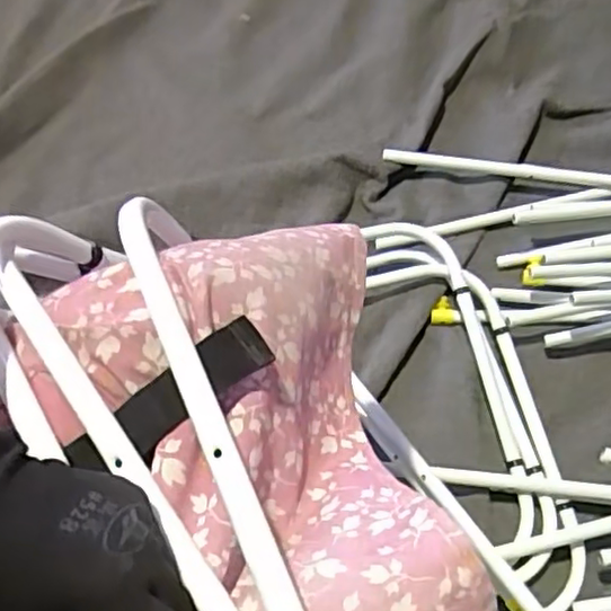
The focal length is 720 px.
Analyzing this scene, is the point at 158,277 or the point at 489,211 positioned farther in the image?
the point at 489,211

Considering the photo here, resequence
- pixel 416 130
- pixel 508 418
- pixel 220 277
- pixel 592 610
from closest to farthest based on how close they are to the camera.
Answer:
1. pixel 220 277
2. pixel 592 610
3. pixel 508 418
4. pixel 416 130

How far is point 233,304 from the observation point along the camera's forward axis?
42.3 cm

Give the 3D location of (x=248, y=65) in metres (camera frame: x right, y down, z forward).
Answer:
(-0.091, -0.393, 1.231)

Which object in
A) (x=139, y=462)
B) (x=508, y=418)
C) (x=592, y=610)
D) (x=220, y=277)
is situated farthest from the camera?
(x=508, y=418)

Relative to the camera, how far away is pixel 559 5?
115.1 cm

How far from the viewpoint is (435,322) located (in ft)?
3.03

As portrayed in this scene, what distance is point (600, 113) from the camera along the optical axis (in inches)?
41.81

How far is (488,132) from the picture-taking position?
3.474 feet

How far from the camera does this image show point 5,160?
3.566 ft

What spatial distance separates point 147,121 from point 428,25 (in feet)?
1.53

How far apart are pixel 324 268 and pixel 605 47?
82.0 cm

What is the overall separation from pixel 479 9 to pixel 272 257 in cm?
86.5

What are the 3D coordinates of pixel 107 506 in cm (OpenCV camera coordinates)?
(-8.9, 9.1, 32.7)

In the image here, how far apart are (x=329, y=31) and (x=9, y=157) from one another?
1.750 feet

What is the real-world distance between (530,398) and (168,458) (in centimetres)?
57.2

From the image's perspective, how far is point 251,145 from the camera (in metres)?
1.11

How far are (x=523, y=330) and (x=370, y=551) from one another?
58.9 centimetres

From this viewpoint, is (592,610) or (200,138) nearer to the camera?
(592,610)

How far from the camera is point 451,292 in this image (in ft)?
3.05

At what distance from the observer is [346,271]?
1.666 feet

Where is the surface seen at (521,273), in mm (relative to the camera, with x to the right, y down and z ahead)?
(282, -41, 923)

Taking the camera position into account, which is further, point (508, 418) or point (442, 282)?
point (442, 282)
